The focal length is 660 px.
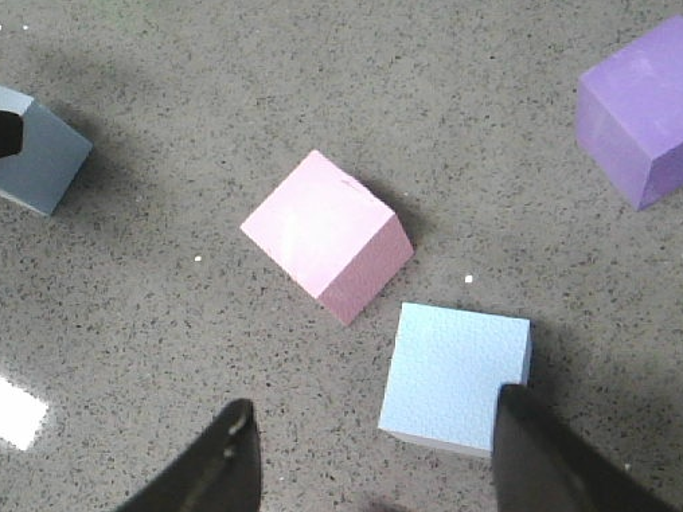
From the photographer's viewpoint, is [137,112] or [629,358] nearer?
[629,358]

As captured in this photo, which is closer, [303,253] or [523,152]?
[303,253]

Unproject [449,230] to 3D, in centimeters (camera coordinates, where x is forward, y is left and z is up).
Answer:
(38.5, -6.3, 1.5)

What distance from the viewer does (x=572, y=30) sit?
41.1 cm

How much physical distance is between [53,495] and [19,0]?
39.6 centimetres

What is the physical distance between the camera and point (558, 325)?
0.349 m

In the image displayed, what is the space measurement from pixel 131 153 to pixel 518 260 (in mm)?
277

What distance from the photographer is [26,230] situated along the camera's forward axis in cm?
47.2

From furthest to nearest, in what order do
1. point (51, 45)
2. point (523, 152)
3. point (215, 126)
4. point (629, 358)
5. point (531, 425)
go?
1. point (51, 45)
2. point (215, 126)
3. point (523, 152)
4. point (629, 358)
5. point (531, 425)

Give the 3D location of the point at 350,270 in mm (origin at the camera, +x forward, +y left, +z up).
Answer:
(335, -4, -8)

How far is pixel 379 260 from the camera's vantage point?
1.161 feet

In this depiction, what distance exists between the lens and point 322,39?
0.462 m

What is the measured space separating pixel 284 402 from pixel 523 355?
0.148 m

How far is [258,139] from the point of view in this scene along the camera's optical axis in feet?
1.465

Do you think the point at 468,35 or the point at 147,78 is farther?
the point at 147,78

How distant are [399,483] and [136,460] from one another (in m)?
0.156

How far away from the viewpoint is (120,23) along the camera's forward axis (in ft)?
1.703

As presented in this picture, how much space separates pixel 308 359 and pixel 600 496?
310 mm

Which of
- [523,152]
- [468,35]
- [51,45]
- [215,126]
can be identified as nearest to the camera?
[523,152]

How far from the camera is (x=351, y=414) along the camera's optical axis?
0.363 metres

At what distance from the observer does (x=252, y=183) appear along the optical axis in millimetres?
435

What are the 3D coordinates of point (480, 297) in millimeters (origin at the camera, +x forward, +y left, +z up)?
(365, -77, -23)

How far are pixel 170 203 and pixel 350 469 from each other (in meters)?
0.213
